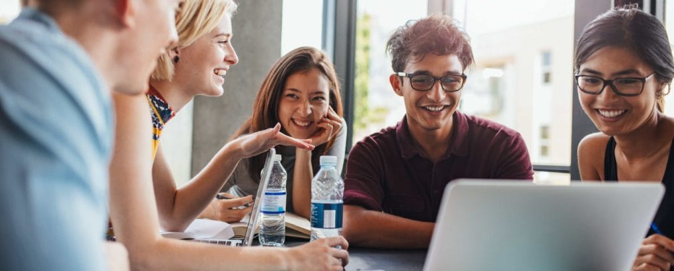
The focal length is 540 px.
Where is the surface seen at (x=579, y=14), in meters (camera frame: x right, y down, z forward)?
(1.04, -0.52, 2.32)

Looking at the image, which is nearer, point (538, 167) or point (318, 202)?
point (318, 202)

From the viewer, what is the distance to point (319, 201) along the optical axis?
4.63ft

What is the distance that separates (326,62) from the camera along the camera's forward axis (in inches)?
96.0

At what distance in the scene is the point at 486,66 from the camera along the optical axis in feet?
54.3

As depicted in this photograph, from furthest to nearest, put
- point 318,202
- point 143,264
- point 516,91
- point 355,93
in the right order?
point 516,91 → point 355,93 → point 318,202 → point 143,264

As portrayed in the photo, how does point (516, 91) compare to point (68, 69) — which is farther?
point (516, 91)

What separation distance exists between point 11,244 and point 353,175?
1.39 m

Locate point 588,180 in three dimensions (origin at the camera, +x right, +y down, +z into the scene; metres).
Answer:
(0.80, 0.14, 1.73)

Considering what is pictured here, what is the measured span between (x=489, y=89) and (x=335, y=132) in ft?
45.6

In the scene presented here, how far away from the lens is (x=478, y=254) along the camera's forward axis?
89cm

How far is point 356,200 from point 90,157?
4.15 feet

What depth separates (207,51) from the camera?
5.21ft

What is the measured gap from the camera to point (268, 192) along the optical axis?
62.2 inches

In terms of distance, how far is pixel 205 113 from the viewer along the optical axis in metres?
3.76

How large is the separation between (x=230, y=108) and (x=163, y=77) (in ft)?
7.31

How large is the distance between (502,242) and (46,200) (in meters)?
0.68

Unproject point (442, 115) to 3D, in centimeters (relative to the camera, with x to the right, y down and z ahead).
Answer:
(36, -7, 185)

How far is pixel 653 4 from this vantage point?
6.94ft

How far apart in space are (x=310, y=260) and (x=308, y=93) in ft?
4.34

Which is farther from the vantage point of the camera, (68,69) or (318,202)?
(318,202)

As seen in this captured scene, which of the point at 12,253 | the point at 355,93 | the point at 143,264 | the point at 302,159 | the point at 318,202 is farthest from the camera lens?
the point at 355,93

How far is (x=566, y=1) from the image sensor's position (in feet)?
8.25
